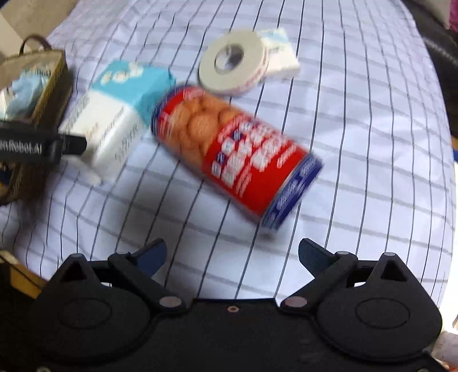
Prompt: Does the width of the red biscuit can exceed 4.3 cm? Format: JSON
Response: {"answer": true}

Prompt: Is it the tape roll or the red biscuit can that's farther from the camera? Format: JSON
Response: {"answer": "tape roll"}

